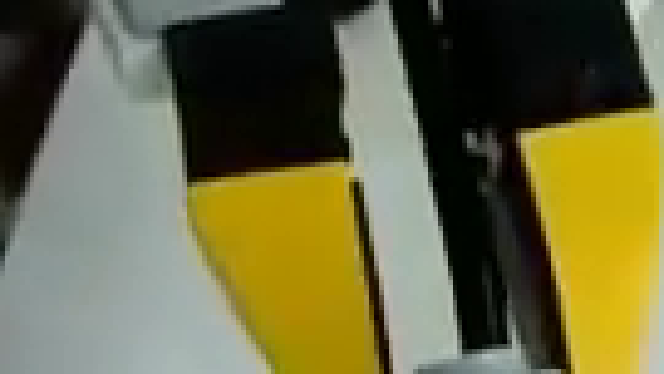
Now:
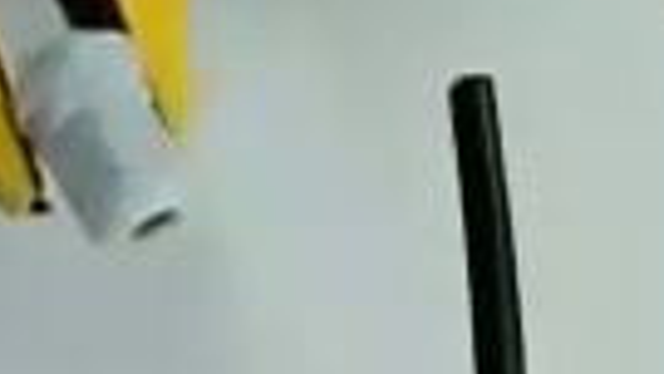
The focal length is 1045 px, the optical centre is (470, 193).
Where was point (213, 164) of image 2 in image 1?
hidden
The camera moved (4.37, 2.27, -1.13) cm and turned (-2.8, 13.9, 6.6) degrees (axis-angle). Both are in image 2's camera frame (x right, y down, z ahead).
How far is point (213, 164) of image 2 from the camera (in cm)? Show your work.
Match in image 1: hidden, so can't triangulate
Depth by eye: about 42.8 cm
